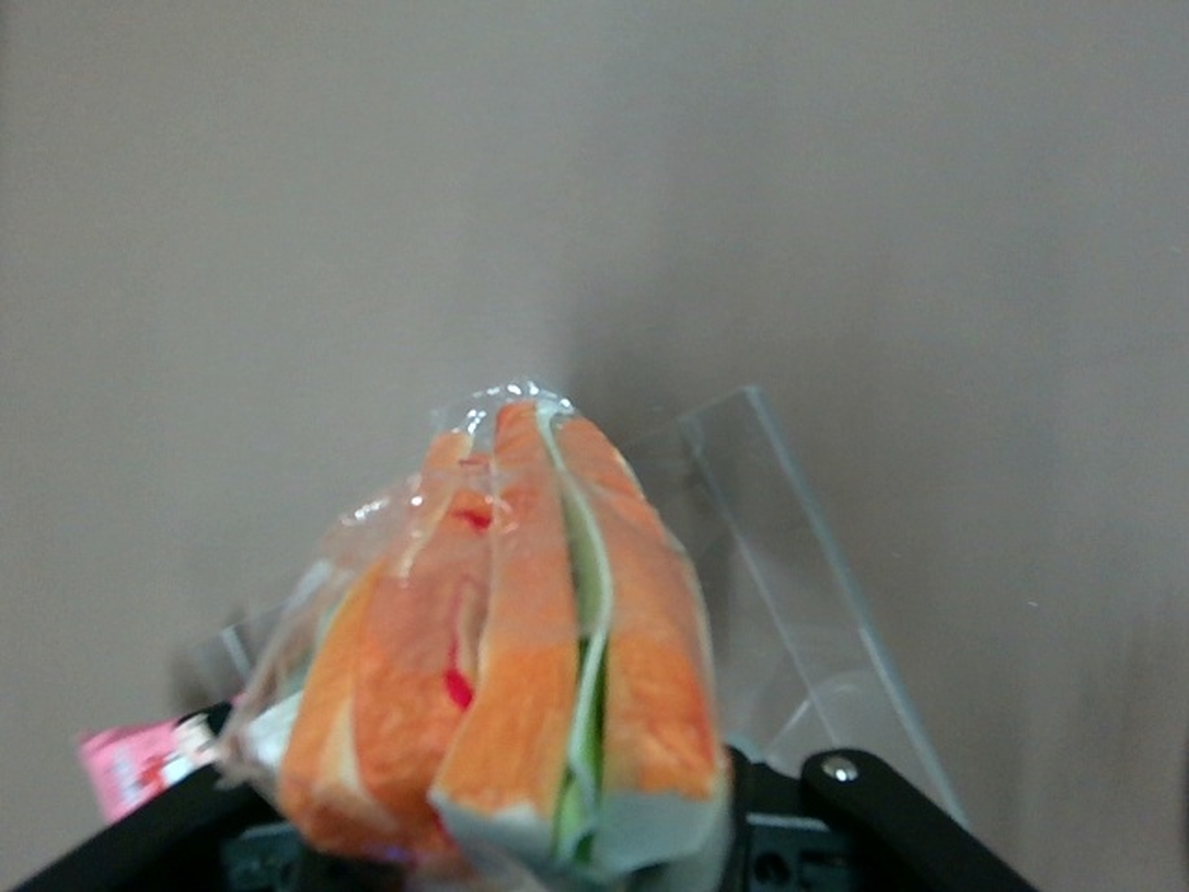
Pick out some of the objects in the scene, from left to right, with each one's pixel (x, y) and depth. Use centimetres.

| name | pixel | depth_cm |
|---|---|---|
| pink snack packet | [125, 766] | 26.8 |
| clear plastic container | [801, 662] | 32.7 |

